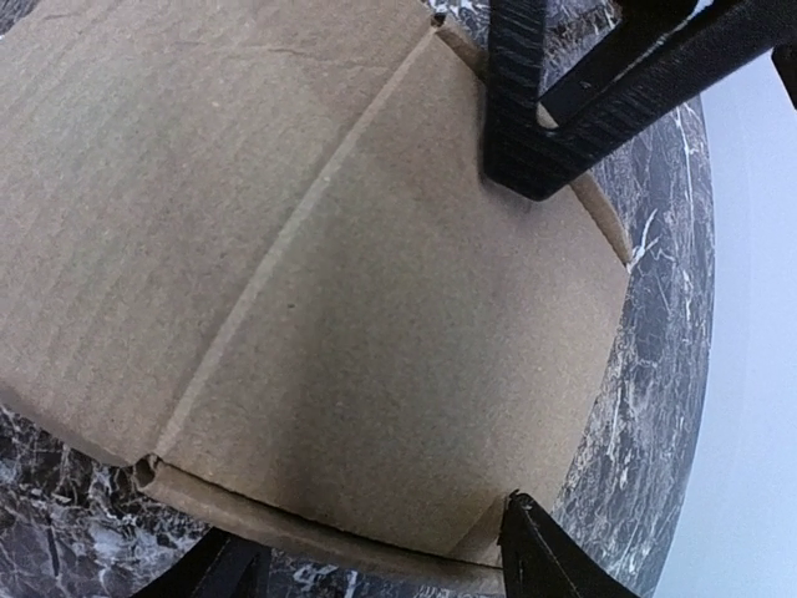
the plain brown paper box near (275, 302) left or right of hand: left
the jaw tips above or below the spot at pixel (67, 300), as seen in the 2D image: below
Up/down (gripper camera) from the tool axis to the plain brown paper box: up
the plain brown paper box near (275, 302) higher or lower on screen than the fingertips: higher
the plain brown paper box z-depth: 6.5 cm
